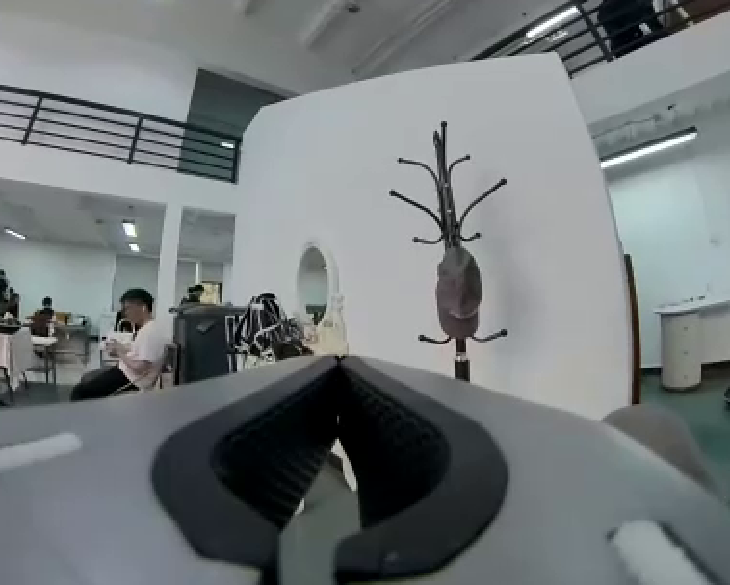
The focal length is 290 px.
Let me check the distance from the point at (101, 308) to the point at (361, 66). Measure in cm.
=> 800 cm.
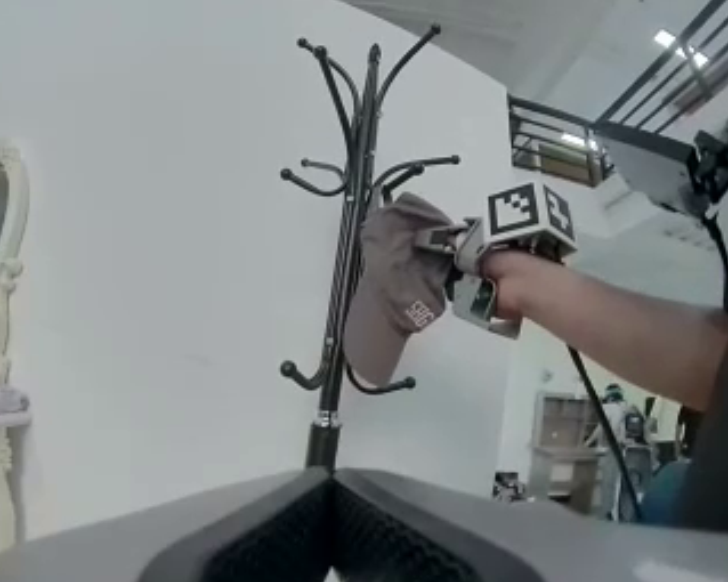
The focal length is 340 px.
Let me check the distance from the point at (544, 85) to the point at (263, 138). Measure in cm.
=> 504 cm.
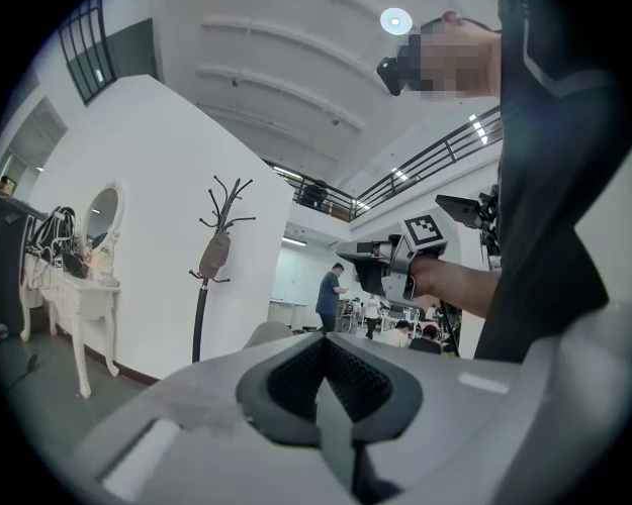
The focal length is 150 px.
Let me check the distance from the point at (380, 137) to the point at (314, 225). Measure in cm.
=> 321 cm.
